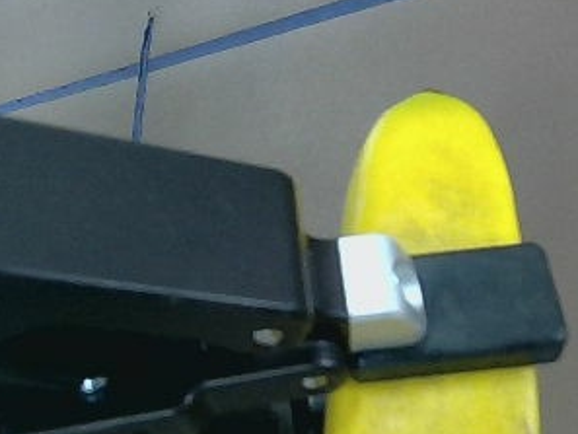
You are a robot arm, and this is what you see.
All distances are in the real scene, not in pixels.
**Question:** How far is the point at (306,193) from the point at (436,322)? Reply in plain English.
**Answer:** Looks like 36.1cm.

**Question:** What's the range from the camera to the point at (322,265)? Reply in plain English.
**Answer:** Approximately 16.2cm.

**Question:** How much distance separates the camera from the point at (306,193)? Reply in plain English.
**Answer:** It's about 51.9cm away.

**Question:** Depth-wise, which is further back, the point at (475,341) or the point at (534,180)? Reply in plain English.
**Answer:** Probably the point at (534,180).

**Question:** Can you estimate how far the point at (322,265) is from the point at (475,341)? Reply in plain English.
**Answer:** Best guess: 3.0cm.

**Question:** What depth would a depth sensor at the camera report for the point at (436,427)? Reply in plain English.
**Answer:** It's 15.4cm away.

**Question:** Say the depth of the point at (436,322). Reply in plain English.
**Answer:** 16.0cm, roughly.

